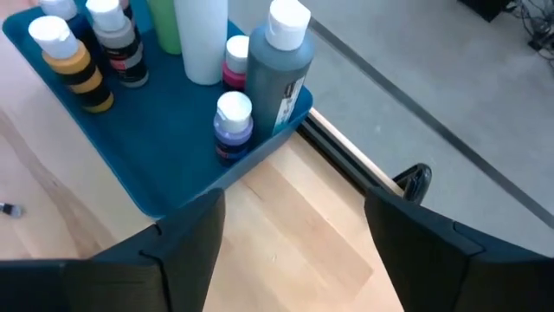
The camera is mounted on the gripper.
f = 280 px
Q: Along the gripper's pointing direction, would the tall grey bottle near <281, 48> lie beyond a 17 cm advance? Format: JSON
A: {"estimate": false}
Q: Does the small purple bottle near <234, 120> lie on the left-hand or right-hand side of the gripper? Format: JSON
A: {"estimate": "left"}
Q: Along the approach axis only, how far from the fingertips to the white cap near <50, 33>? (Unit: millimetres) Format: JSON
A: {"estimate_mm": 145}
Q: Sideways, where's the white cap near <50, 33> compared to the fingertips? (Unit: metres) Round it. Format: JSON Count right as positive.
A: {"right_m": -0.19}
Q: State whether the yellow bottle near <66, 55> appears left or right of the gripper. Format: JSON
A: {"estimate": "left"}
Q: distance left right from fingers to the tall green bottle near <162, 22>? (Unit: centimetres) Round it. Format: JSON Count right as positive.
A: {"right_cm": -14}
